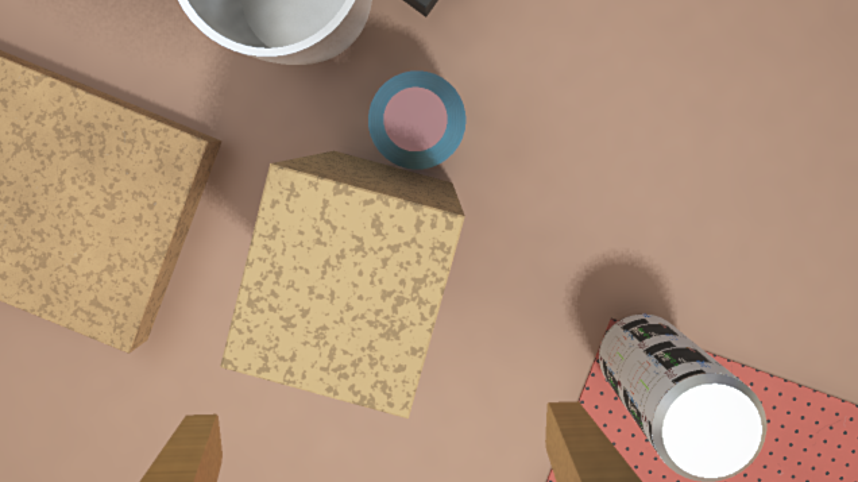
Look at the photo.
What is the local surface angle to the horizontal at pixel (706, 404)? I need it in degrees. 0
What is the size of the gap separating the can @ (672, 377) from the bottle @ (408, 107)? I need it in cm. 15
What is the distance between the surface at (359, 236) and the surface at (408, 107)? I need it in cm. 10
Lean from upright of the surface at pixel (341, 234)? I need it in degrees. 90
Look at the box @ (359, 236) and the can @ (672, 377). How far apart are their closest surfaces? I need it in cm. 12
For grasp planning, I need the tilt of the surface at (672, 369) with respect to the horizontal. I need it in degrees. 90
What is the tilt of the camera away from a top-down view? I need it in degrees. 8
